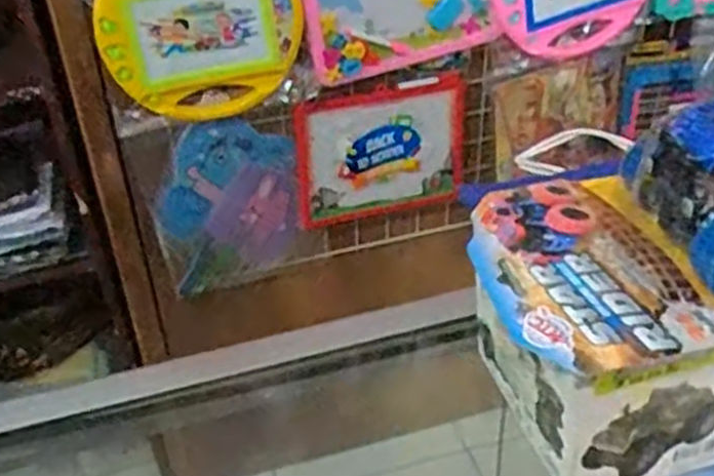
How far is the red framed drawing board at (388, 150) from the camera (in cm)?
134.7
